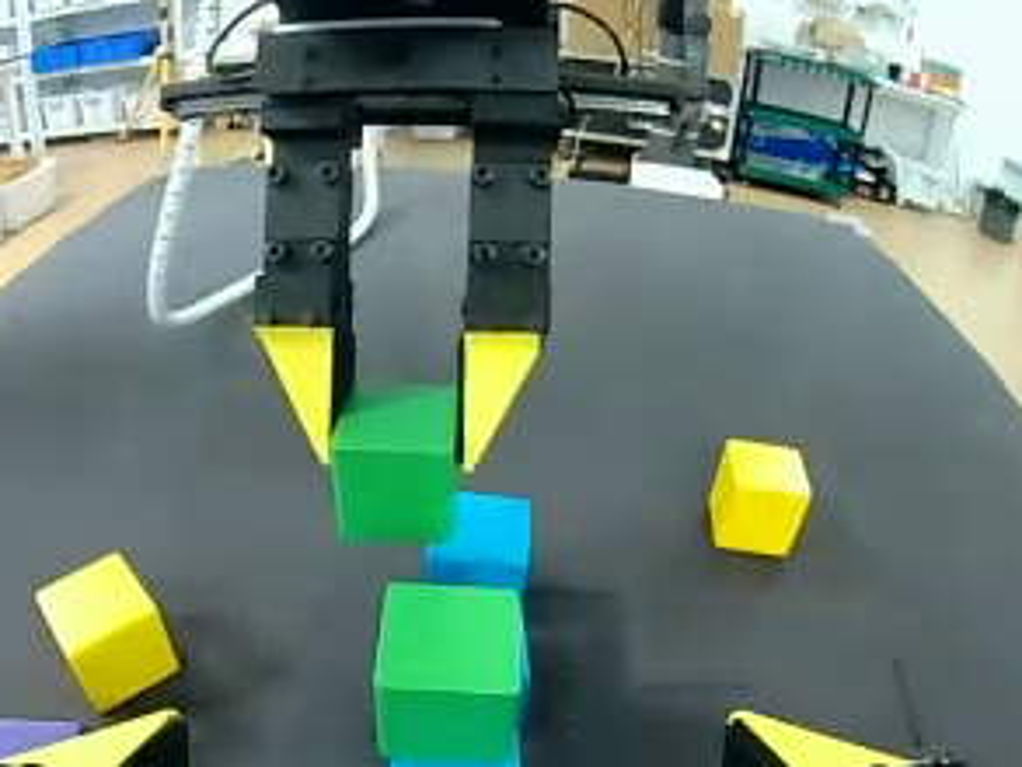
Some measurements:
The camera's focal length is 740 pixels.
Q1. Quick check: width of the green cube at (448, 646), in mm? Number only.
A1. 30

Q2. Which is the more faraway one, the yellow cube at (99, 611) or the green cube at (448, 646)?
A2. yellow cube

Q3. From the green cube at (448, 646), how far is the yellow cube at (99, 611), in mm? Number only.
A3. 105

